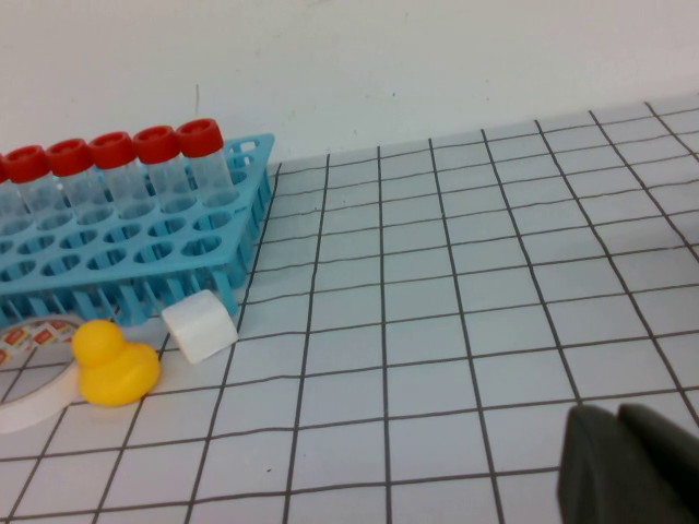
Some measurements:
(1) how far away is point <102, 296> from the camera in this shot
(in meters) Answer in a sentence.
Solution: In camera coordinates, point <102, 296> has a depth of 0.370 m.
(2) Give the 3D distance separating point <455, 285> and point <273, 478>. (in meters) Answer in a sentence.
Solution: Going straight from point <455, 285> to point <273, 478> covers 0.149 m.
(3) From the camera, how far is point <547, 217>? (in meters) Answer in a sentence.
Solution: Point <547, 217> appears at a camera distance of 0.405 m.
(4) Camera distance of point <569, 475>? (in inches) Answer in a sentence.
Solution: Relative to the camera, point <569, 475> sits at a depth of 4.3 in.
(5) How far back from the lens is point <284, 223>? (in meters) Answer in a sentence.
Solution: Measured from the camera, point <284, 223> is 0.453 m away.
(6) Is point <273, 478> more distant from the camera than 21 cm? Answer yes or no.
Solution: yes
